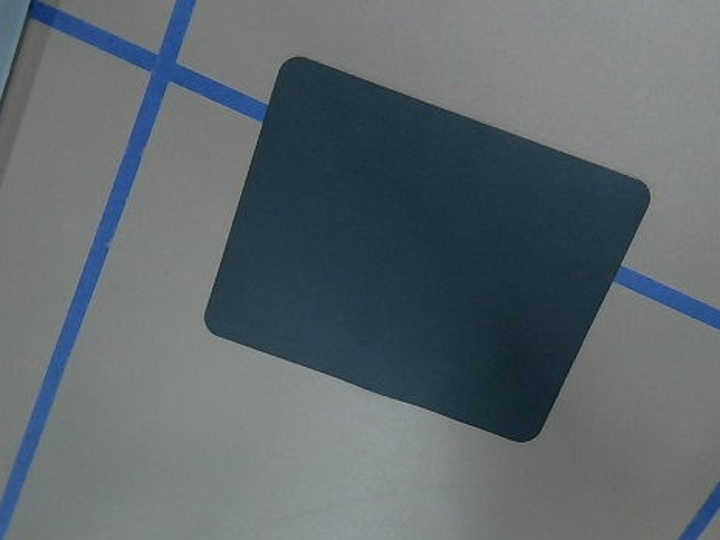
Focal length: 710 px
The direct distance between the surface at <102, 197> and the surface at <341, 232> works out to 13.5 cm.
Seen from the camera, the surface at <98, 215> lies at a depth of 40.3 cm.
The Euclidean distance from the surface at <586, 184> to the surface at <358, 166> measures 12.2 cm.
